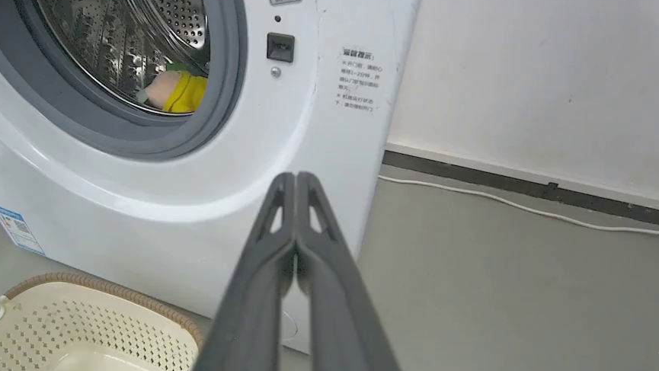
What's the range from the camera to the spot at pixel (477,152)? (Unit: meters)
0.887 meters.
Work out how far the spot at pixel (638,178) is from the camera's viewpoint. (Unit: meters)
0.828 meters.
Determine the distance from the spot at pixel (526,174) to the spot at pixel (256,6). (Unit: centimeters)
78.3 centimeters.
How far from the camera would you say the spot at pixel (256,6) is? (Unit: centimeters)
27.8 centimeters.
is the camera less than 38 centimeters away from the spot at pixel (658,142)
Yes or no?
No.
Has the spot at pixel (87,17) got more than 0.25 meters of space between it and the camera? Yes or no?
Yes.
